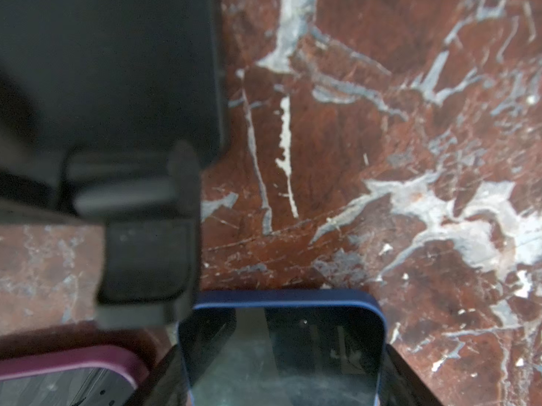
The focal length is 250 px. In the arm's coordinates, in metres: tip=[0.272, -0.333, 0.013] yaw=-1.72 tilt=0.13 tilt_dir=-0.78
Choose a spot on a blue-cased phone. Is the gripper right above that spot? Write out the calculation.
Blue-cased phone: at (286, 334)
Spot straight below the gripper: (286, 357)
Error right in the picture ≈ -0.001 m
Error up in the picture ≈ 0.017 m
Picture right, in the arm's axes = (cos(yaw), sin(yaw)) = (cos(-1.72), sin(-1.72)) = (-0.149, -0.989)
Picture up, in the arm's axes = (-sin(yaw), cos(yaw)) = (0.989, -0.149)
Move = error right · picture right + error up · picture up = -0.001 · (-0.149, -0.989) + 0.017 · (0.989, -0.149) = (0.017, -0.002) m
New position = tip + move = (0.272, -0.333) + (0.017, -0.002) = (0.289, -0.335) m
Length of the move = √(0.017² + (-0.002)²) = 0.017 m
Lined up (within 0.02 m)? 0.017 < 0.02, so yes
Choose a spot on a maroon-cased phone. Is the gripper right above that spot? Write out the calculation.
Maroon-cased phone: at (40, 384)
Spot straight below the gripper: (286, 357)
Error right in the picture ≈ -0.087 m
Error up in the picture ≈ -0.001 m
Picture right, in the arm's axes = (cos(yaw), sin(yaw)) = (cos(-1.72), sin(-1.72)) = (-0.149, -0.989)
Picture up, in the arm's axes = (-sin(yaw), cos(yaw)) = (0.989, -0.149)
Move = error right · picture right + error up · picture up = -0.087 · (-0.149, -0.989) + (-0.001) · (0.989, -0.149) = (0.012, 0.086) m
New position = tip + move = (0.272, -0.333) + (0.012, 0.086) = (0.284, -0.247) m
Length of the move = √(0.012² + 0.086²) = 0.087 m
Lined up (within 0.02 m)? 0.087 ≥ 0.02, so no
